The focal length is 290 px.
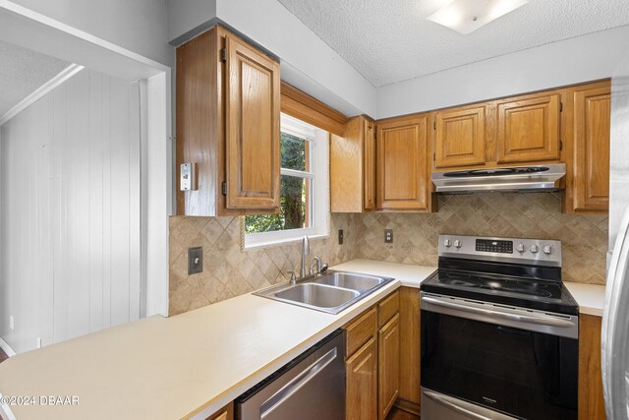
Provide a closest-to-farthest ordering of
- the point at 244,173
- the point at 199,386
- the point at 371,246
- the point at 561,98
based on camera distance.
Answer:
the point at 199,386 < the point at 244,173 < the point at 561,98 < the point at 371,246

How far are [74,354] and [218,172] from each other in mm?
803

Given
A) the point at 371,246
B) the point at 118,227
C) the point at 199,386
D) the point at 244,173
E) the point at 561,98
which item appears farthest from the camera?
the point at 371,246

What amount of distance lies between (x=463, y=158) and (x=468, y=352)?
1.28 m

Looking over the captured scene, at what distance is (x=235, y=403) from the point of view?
34.5 inches

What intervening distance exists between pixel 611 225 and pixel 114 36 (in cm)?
172

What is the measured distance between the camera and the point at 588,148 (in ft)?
5.72

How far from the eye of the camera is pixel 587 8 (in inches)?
59.6

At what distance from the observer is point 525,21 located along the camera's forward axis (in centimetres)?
162

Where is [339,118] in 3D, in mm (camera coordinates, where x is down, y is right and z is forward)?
(-723, 198, 2326)

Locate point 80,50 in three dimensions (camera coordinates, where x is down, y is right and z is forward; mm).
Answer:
(-603, -888, 1114)

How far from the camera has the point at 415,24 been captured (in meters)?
1.65

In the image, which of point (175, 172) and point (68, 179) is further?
point (68, 179)

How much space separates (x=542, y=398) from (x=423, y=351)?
2.02 ft

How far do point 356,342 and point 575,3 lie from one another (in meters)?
2.03

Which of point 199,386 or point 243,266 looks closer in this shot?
point 199,386

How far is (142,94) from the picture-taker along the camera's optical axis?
1399 mm

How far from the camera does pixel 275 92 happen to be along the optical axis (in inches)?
57.9

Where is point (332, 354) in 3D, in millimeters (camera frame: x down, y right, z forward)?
(634, 80, 1290)

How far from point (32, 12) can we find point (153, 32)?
0.43 metres

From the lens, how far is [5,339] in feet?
10.2

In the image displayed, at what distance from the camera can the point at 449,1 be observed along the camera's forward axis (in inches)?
57.4
